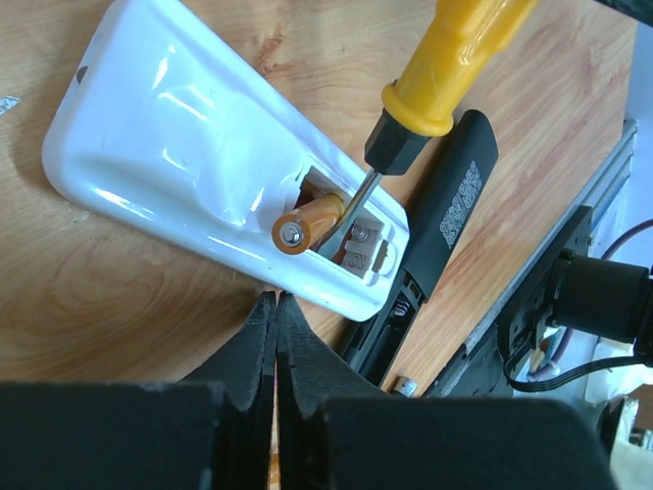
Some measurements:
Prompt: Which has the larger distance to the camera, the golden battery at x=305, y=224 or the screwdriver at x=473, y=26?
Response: golden battery

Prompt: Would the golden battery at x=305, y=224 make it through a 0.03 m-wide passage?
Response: Yes

